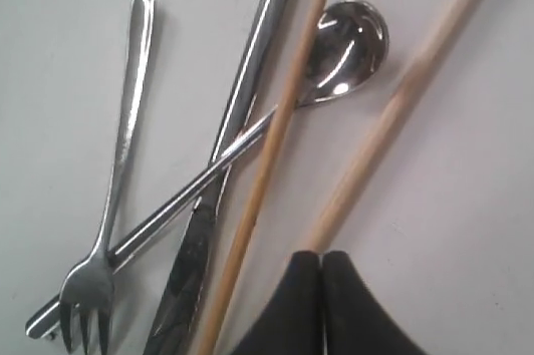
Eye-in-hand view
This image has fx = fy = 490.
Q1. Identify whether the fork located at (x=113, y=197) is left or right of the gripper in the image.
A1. left

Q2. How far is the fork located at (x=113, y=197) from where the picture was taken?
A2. 21.6cm

